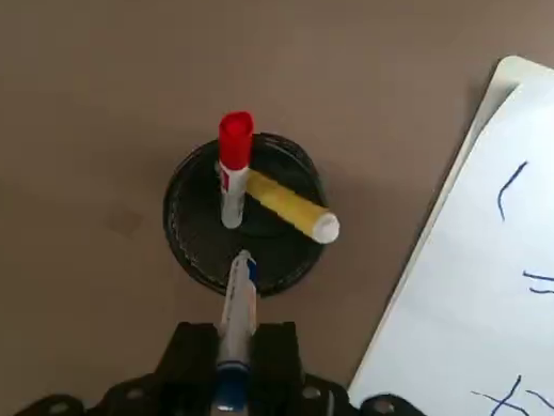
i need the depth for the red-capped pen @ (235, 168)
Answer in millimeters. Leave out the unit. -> 216
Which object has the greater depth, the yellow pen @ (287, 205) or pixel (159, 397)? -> yellow pen @ (287, 205)
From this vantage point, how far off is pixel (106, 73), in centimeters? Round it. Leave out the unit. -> 30
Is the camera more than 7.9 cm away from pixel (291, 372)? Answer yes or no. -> Yes.
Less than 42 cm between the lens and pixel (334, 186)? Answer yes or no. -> Yes.
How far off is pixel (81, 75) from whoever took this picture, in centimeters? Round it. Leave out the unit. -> 30
